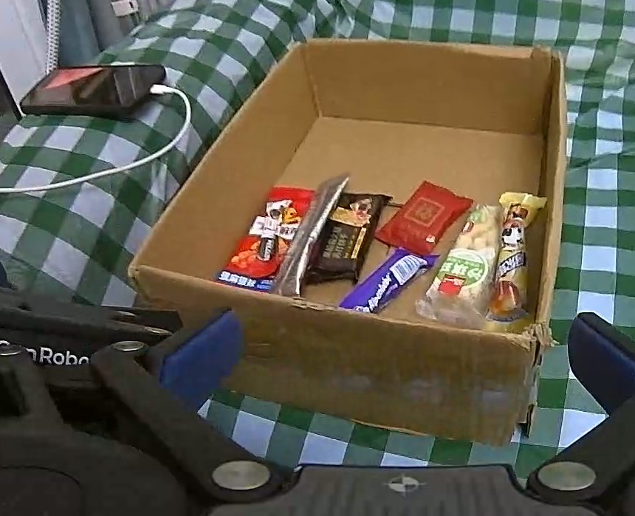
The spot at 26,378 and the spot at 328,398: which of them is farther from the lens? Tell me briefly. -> The spot at 328,398, by depth.
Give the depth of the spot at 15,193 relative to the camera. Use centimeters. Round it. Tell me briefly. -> Roughly 42 cm from the viewpoint.
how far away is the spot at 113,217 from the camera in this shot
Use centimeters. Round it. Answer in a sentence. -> I'd say 45 cm.
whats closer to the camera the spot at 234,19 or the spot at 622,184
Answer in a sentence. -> It's the spot at 622,184.
